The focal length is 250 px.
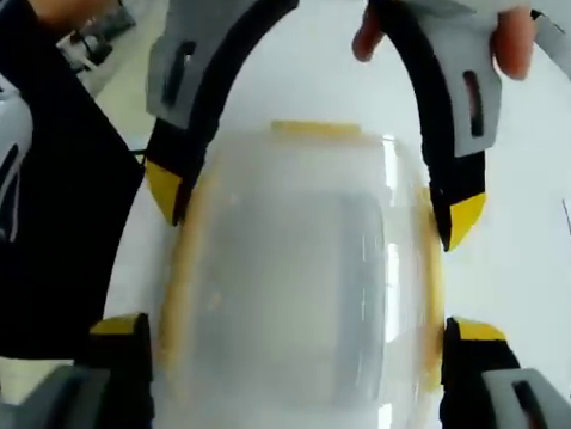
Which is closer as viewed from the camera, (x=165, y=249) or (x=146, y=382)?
(x=146, y=382)

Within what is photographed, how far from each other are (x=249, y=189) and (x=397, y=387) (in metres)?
0.220

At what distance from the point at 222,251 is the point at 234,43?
0.170 meters

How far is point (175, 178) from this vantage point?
0.111 m

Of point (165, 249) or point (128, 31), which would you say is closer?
point (165, 249)

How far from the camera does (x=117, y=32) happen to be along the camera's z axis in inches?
83.34

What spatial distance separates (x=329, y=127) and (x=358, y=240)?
3.82 inches

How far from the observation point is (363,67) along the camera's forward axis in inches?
12.25

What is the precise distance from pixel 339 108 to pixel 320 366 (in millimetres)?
268

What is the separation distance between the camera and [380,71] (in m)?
0.307

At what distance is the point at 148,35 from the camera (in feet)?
6.557

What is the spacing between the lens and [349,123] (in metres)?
0.262

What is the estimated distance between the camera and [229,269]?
205 millimetres

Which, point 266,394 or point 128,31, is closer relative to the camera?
point 266,394

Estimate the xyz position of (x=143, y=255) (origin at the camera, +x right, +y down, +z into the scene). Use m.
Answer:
(-0.138, 0.040, 0.216)

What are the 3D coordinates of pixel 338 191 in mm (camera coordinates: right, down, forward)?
(49, -21, 227)

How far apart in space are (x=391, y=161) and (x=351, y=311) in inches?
5.96

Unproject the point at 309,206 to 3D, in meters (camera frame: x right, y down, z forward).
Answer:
(0.022, -0.007, 0.224)

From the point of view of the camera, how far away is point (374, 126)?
0.850ft

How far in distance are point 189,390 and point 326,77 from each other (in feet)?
1.270

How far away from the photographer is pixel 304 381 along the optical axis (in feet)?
0.529

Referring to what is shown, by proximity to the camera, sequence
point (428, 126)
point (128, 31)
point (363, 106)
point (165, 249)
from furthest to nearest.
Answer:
point (128, 31)
point (363, 106)
point (165, 249)
point (428, 126)

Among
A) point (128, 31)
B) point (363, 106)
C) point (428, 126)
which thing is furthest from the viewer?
point (128, 31)
